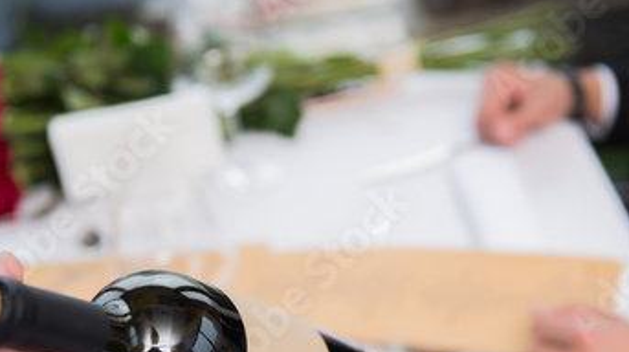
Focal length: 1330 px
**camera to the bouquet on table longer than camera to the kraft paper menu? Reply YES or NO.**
YES

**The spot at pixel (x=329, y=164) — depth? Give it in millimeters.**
about 1182 mm

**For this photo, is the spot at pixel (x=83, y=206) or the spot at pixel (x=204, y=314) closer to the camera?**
the spot at pixel (x=204, y=314)

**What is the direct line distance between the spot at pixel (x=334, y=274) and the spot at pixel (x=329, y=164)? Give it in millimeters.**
about 217 mm

